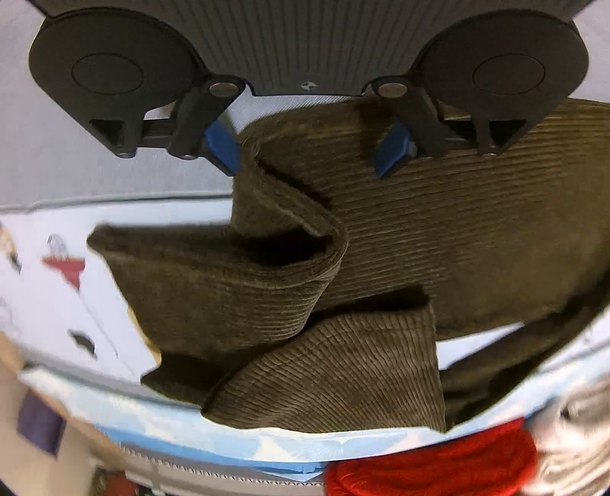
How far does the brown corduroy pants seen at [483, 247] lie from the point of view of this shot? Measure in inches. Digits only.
7.9
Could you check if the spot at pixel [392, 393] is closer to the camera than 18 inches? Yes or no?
Yes
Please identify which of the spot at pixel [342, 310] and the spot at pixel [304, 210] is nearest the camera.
spot at pixel [304, 210]
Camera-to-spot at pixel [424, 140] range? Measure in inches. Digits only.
3.2
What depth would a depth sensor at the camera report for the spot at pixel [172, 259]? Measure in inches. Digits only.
7.2
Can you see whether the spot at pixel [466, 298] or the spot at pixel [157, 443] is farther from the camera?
spot at pixel [157, 443]
